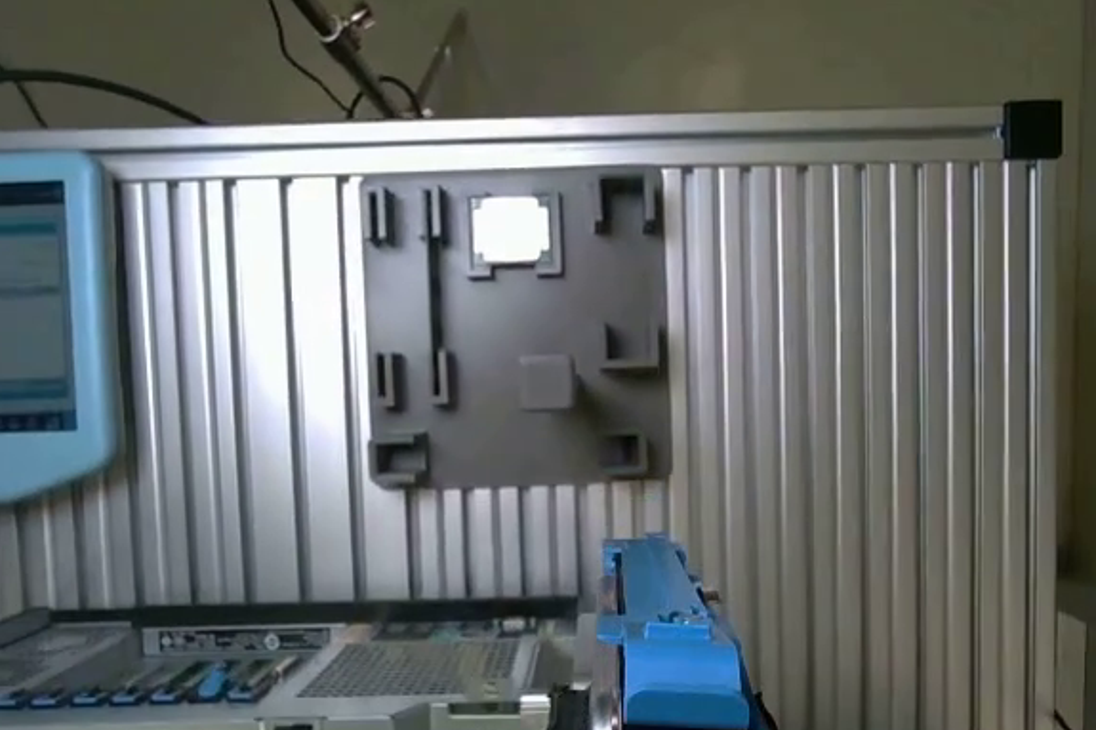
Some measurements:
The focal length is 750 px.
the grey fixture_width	0.204 metres
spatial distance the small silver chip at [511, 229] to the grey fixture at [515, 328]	0.066 metres
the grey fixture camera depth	0.516 metres
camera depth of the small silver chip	0.498 metres
